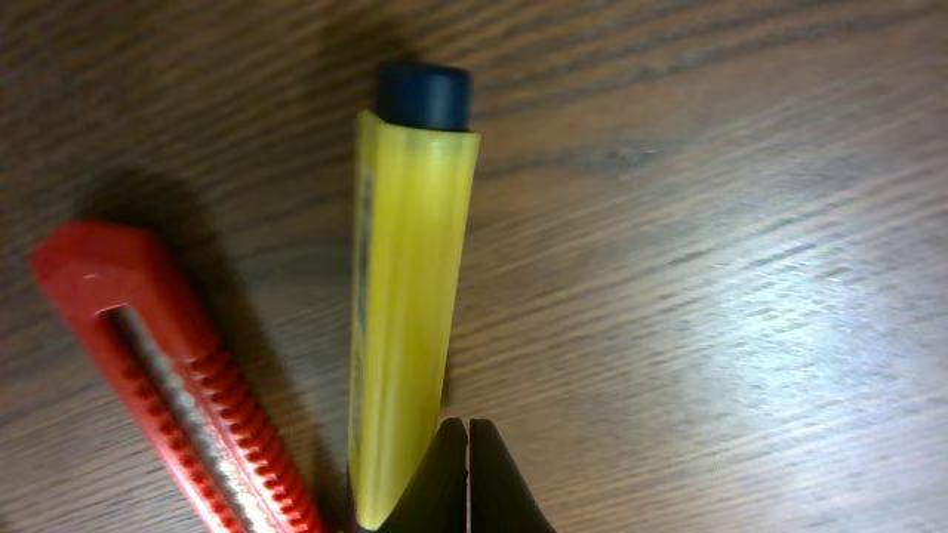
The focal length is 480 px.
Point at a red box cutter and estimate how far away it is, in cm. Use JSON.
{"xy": [113, 283], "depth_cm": 8.9}
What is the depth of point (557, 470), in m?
0.114
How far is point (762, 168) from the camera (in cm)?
8.8
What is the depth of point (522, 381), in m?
0.106
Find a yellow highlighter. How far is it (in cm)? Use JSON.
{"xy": [416, 153], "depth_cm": 7.7}
